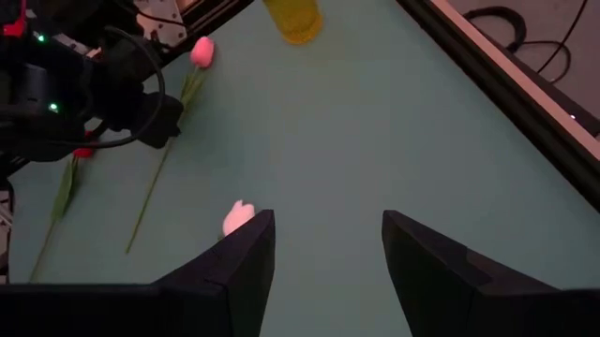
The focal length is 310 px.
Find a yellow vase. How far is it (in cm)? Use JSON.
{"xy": [296, 17], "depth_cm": 38.5}
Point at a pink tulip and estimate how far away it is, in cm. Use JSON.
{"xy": [201, 56], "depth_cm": 45.2}
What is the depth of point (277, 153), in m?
0.383
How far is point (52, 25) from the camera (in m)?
0.382
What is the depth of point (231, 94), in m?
0.441
